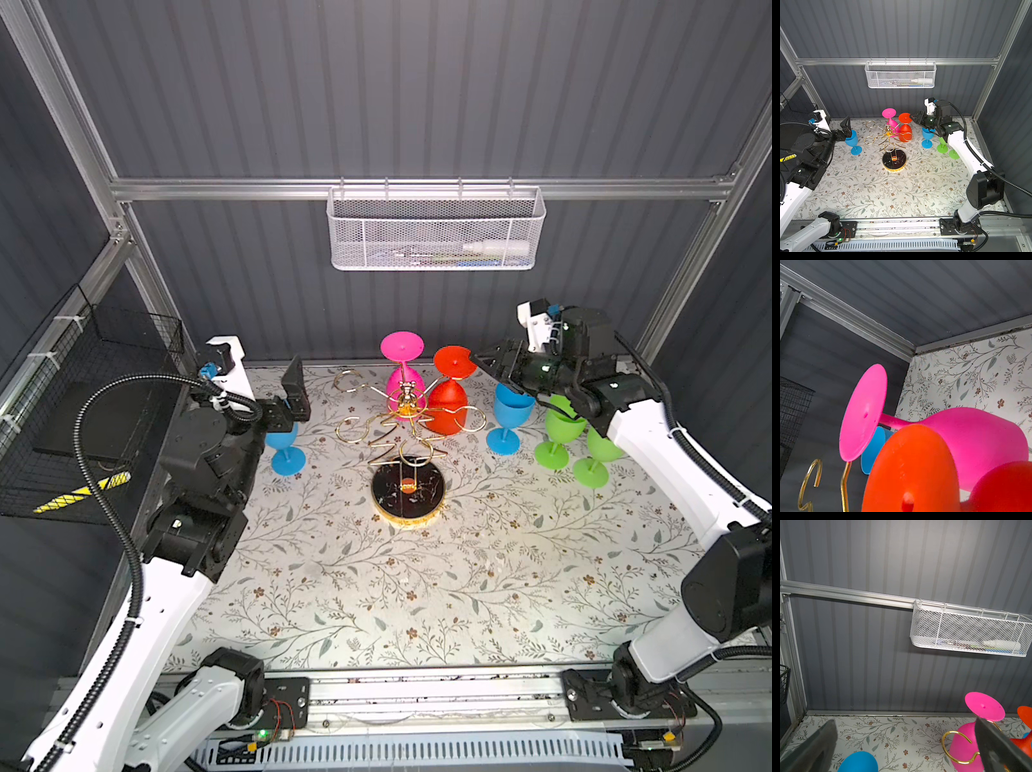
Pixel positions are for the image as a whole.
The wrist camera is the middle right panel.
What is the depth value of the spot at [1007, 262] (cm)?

Roughly 42.4 centimeters.

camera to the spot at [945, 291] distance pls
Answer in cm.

Roughly 55.4 centimeters.

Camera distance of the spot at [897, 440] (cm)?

Roughly 14.5 centimeters.

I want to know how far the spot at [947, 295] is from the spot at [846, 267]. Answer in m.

Roughly 0.232 meters.

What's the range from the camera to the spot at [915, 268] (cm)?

Roughly 52.1 centimeters.

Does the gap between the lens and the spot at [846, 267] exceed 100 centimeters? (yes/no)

No.

